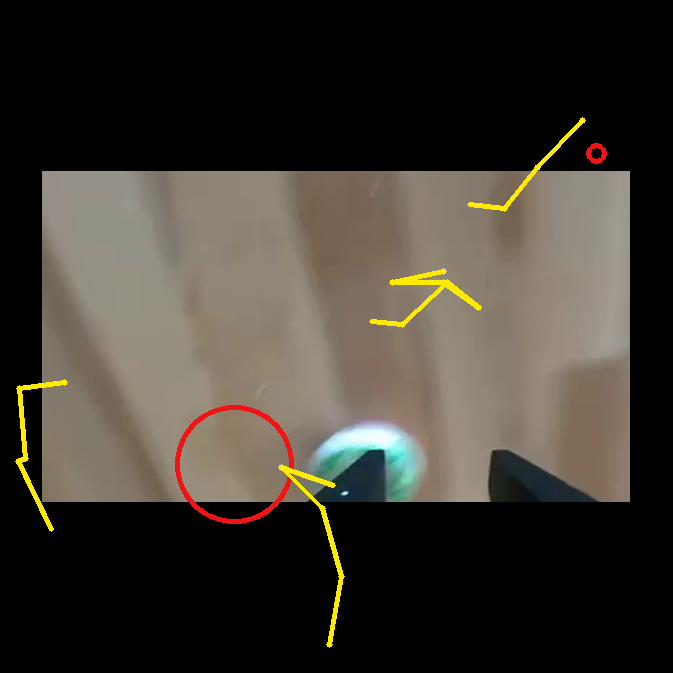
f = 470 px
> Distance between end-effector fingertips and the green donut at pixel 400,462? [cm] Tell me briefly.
About 13.3cm.
